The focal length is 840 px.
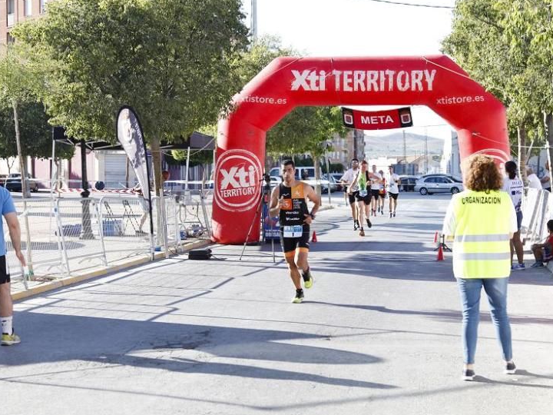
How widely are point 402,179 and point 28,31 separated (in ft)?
151

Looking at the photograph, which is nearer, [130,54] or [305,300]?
[305,300]

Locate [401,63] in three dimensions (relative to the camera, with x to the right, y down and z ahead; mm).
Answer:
(2734, -3154, 18247)

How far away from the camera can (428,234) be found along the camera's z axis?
71.8 ft

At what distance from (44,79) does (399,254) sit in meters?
8.58

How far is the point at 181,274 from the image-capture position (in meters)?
13.3

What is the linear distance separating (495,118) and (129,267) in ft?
28.4

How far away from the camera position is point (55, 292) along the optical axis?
11450 millimetres

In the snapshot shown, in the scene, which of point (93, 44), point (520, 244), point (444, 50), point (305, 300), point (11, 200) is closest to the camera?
point (11, 200)

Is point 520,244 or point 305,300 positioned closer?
point 305,300

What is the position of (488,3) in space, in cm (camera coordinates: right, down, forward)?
(594, -570, 2321)

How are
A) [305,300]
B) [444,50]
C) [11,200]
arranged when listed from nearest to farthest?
[11,200], [305,300], [444,50]

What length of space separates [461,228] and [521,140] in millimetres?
27298

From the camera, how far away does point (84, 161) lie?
75.1ft

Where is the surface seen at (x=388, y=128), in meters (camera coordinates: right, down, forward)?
(2.75, -1.94, 20.57)

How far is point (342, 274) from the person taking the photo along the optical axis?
13.3 metres

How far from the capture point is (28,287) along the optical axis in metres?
11.4

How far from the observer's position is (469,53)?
2515 centimetres

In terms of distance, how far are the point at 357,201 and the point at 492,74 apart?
15.6 ft

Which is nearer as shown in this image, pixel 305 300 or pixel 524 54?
pixel 305 300

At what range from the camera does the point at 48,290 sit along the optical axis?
11.6 metres

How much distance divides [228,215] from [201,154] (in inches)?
1438

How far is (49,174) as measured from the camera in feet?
195
